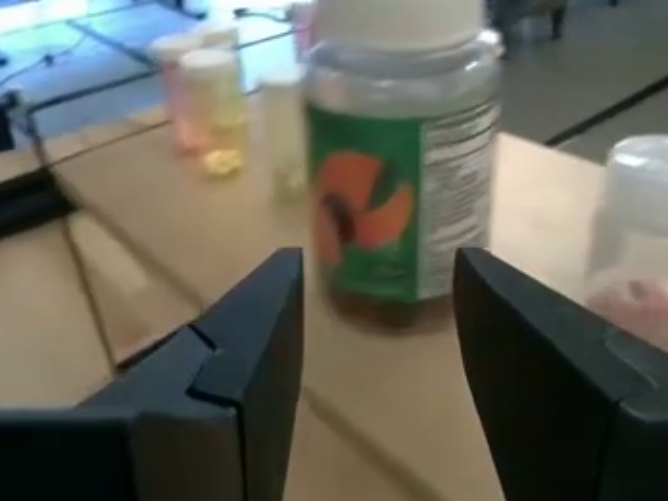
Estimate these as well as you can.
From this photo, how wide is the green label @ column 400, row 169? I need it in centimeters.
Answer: 5.6 centimeters
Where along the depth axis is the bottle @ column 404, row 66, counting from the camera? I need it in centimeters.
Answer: 17.1 centimeters
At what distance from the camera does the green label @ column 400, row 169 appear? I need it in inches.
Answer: 7.0 inches
